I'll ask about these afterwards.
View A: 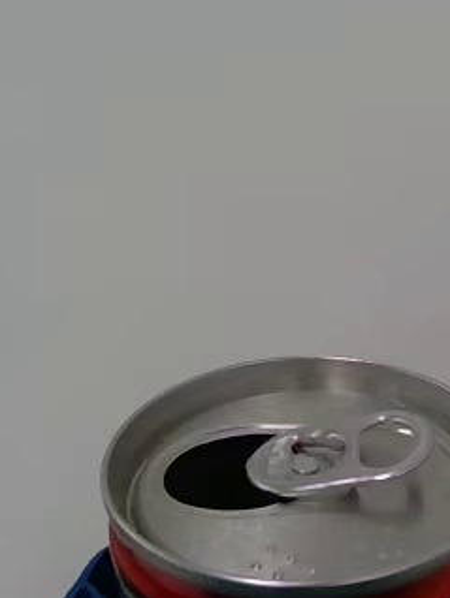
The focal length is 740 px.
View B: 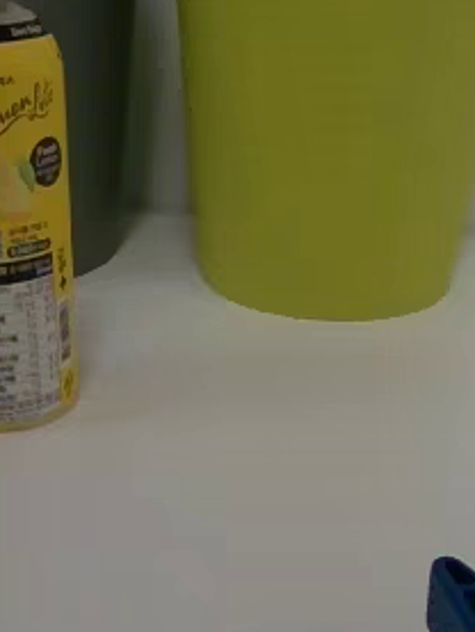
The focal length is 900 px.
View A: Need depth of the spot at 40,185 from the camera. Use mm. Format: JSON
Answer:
{"result_mm": 339}
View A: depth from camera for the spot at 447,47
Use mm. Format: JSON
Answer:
{"result_mm": 212}
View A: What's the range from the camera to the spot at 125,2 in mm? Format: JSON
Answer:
{"result_mm": 289}
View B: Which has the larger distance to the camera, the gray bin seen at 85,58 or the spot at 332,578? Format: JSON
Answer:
{"result": "gray bin seen at 85,58"}
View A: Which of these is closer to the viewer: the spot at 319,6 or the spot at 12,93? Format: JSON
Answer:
{"result": "spot at 319,6"}
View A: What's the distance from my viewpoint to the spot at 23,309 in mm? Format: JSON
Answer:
{"result_mm": 368}
